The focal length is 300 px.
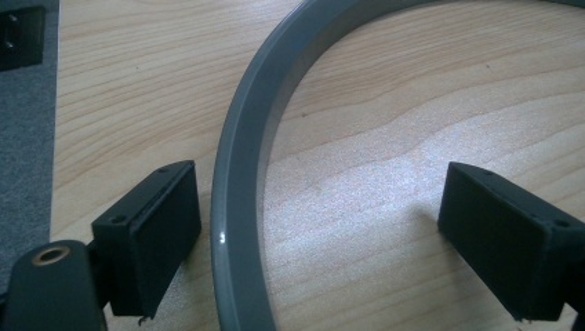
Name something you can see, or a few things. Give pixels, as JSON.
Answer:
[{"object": "grey ring", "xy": [238, 186]}]

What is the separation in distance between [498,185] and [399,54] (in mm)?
86

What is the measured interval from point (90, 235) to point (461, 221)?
11.7 centimetres

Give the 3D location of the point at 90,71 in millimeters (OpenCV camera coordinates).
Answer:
(-90, -42, 133)

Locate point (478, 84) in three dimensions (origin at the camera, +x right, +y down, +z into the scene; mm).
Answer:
(82, -35, 131)

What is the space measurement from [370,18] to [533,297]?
0.437 ft

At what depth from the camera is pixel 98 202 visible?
0.347 feet

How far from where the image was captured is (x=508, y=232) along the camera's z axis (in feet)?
0.21

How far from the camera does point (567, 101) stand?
0.13 m

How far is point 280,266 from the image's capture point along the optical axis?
9.6 centimetres

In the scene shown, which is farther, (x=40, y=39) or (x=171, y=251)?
(x=40, y=39)

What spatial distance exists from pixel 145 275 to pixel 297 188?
5.8 centimetres

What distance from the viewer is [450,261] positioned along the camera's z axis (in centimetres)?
9.7

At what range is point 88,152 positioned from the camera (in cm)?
11.5

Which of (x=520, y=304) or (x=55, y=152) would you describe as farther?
(x=55, y=152)

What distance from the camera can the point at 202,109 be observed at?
12.4 centimetres

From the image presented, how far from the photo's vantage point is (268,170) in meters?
0.11

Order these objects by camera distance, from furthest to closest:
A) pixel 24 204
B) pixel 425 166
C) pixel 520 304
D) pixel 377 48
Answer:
1. pixel 24 204
2. pixel 377 48
3. pixel 425 166
4. pixel 520 304
